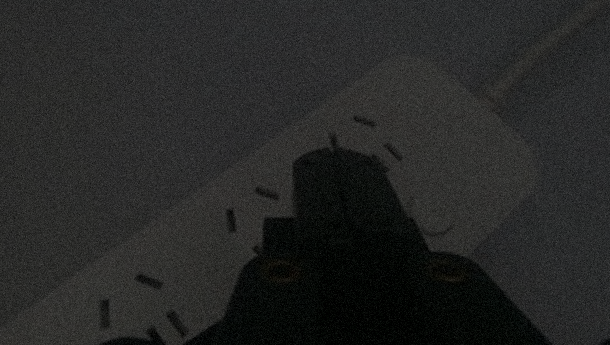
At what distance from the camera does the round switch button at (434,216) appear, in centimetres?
15.2 centimetres
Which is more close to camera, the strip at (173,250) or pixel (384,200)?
pixel (384,200)
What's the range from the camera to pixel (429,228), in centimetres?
15.0 centimetres
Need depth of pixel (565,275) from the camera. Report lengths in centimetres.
18.5 centimetres
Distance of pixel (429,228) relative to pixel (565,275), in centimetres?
7.1 centimetres
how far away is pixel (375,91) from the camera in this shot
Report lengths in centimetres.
17.1 centimetres
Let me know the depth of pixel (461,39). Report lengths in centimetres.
22.9 centimetres
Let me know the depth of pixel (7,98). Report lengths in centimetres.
18.7 centimetres
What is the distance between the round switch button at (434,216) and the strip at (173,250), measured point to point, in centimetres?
7.8 centimetres
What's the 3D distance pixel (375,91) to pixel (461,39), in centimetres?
8.2 centimetres
